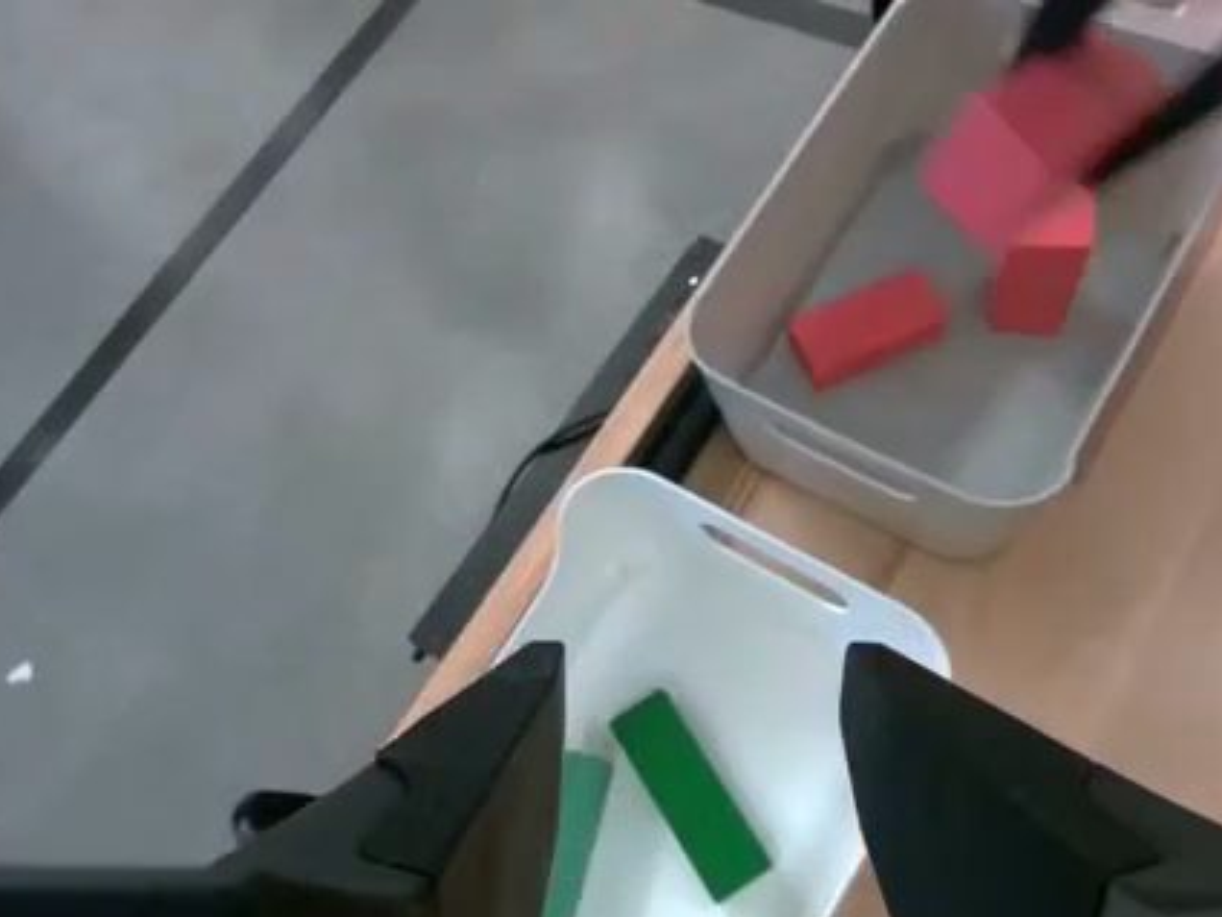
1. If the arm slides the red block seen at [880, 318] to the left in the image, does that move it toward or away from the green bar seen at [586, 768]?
toward
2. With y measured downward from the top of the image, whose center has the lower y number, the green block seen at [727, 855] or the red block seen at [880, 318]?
the red block
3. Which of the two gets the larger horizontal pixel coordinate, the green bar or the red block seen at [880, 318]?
the red block
